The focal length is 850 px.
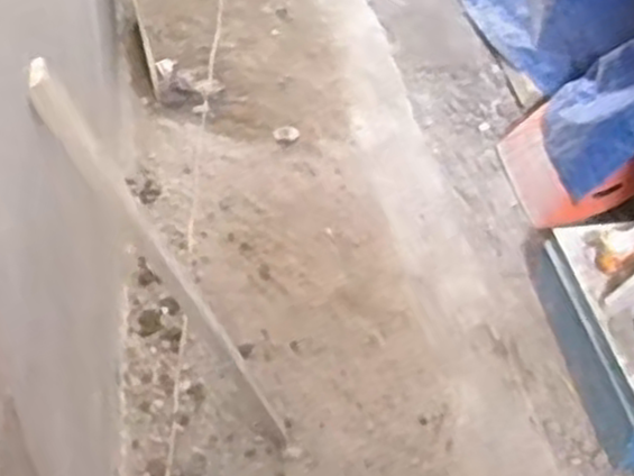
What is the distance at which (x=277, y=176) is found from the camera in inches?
98.28

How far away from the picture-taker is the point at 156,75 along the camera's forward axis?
274.6cm

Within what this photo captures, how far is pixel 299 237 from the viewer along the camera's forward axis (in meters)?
2.363

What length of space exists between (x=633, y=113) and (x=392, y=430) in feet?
3.261

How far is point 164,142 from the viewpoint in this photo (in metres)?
2.489

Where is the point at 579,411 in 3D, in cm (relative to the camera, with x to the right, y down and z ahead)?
(59.8, 39.4, 193.8)

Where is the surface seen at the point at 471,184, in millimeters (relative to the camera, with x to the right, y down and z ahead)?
(458, -158, 2501)

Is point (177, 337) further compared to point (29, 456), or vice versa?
point (177, 337)

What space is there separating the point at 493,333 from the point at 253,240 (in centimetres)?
68.9

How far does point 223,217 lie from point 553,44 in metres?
1.239

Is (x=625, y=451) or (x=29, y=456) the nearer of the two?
(x=29, y=456)

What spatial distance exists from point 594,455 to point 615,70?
105.4 cm

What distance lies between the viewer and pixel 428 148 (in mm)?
2592

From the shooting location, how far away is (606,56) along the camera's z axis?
2.377 metres

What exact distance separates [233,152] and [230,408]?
3.056ft

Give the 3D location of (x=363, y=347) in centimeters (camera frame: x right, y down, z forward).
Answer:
(11.1, 26.4, 204.6)

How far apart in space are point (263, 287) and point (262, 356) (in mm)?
231

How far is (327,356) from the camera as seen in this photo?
201.2 centimetres

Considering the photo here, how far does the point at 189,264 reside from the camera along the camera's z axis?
7.127ft

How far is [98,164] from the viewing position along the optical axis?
1.082m
